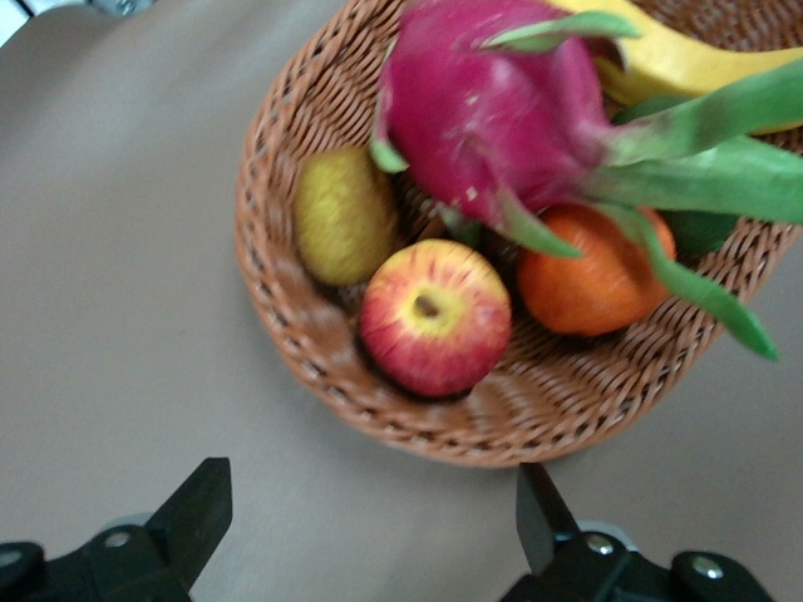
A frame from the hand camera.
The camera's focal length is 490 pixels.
Is the banana's pixel column index in the image lower than the apple's?
A. no
B. yes
A
If this camera image were flipped horizontally once, which side of the banana would the green fruit near (344, 206) be on: right or left?
A. right
B. left
A
If you pan a magnifier upward starting at the photo's bottom edge, which of the banana or the apple does it pass over first?
A. the banana
B. the apple
B
